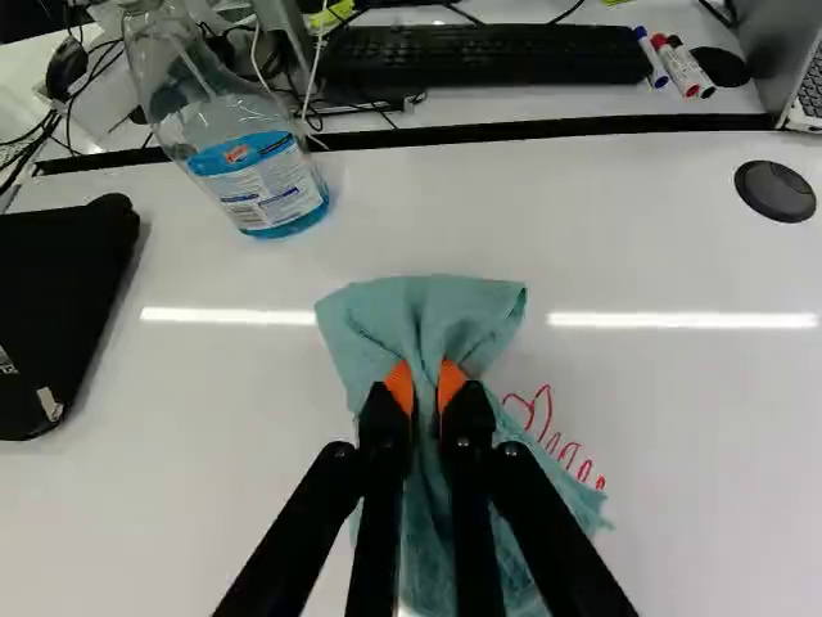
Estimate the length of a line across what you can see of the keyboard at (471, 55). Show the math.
Real size ≈ 43.0 cm
Edge pixels: (321, 58), (643, 53)
Apparent size = √((643 − 321)² + (58 − 53)²) = 322 px
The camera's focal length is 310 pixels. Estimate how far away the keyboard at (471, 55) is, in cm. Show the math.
Depth = focal length × real size / apparent size = 310 × 43.0 / 322 = 41.4 cm
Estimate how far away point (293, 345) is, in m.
0.306
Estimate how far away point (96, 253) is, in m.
0.309
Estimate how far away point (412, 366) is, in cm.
17.4
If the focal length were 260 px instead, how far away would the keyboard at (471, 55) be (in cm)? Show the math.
Depth = focal length × real size / apparent size = 260 × 43.0 / 322 = 34.7 cm
